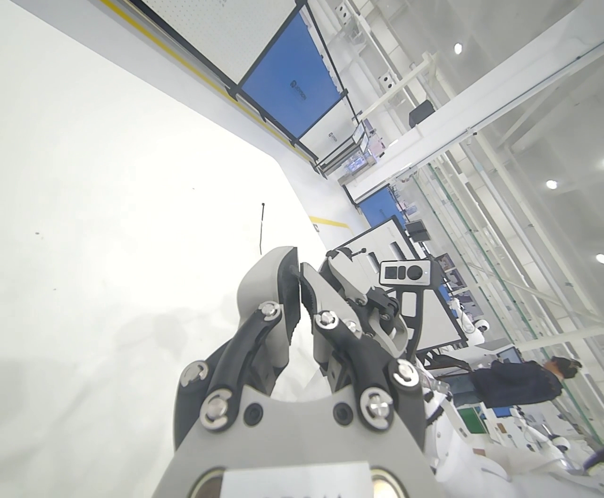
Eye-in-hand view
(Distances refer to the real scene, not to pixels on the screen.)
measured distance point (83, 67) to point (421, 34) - 18 ft.
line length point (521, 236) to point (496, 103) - 8 ft.
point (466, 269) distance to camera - 14 ft.
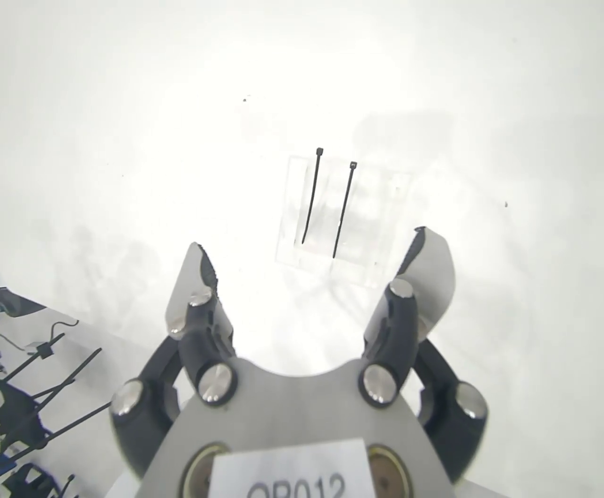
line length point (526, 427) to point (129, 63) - 2 ft.
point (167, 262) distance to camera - 1 ft.
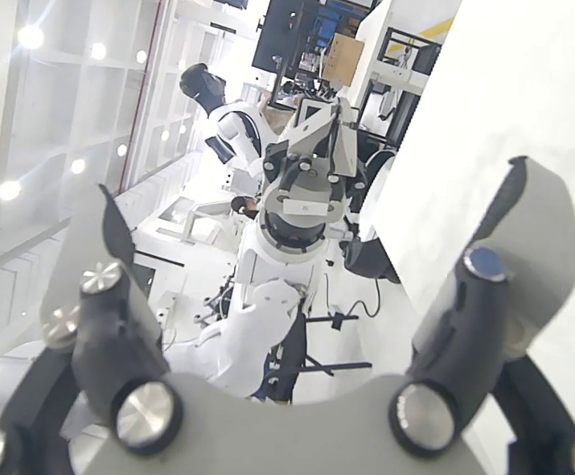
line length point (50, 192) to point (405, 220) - 19 ft.
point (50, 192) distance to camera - 17 ft.
